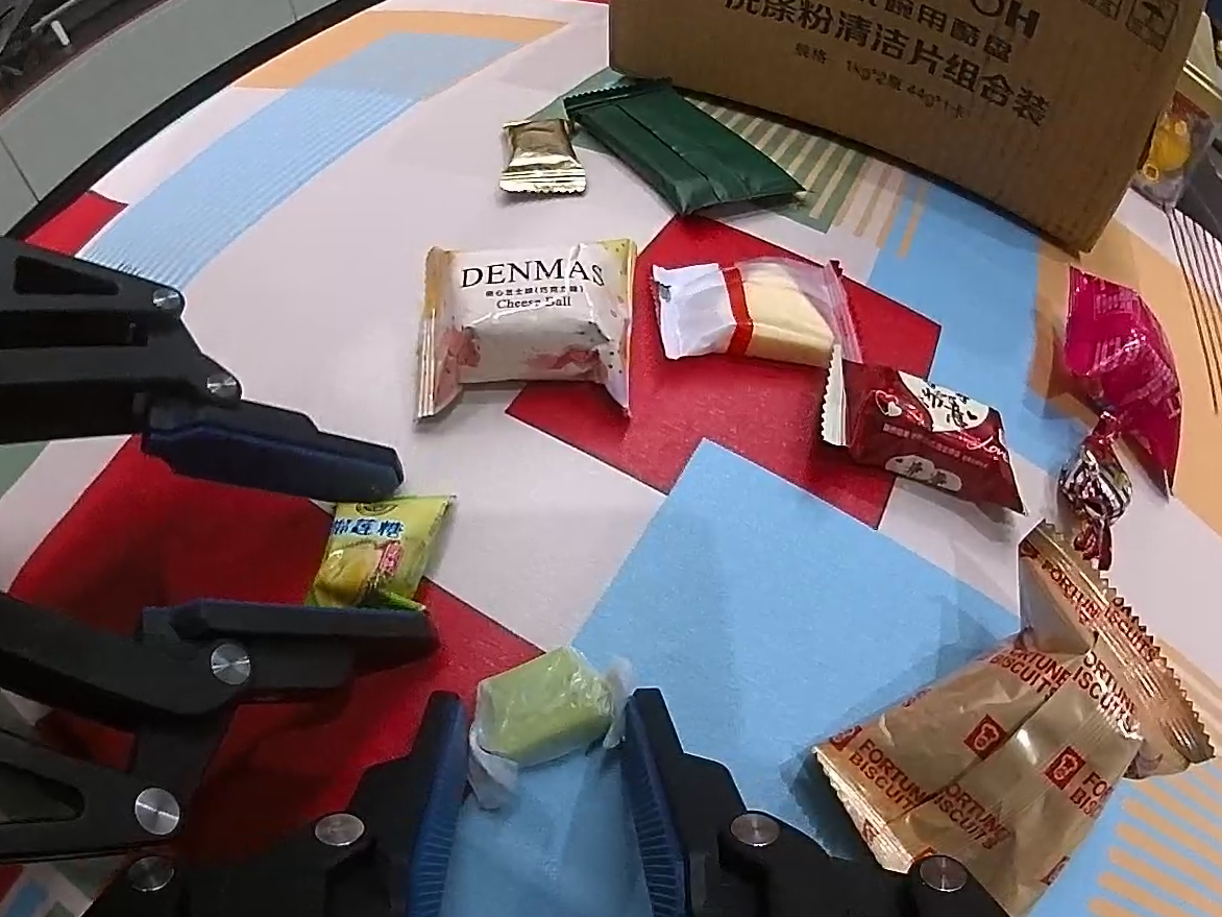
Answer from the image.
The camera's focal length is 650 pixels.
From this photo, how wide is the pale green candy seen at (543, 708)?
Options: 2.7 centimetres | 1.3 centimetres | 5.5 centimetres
2.7 centimetres
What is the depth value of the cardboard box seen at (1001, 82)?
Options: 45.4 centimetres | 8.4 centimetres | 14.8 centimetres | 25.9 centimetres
14.8 centimetres
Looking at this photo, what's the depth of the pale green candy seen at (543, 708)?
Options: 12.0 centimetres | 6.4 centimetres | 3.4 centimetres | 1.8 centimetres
12.0 centimetres
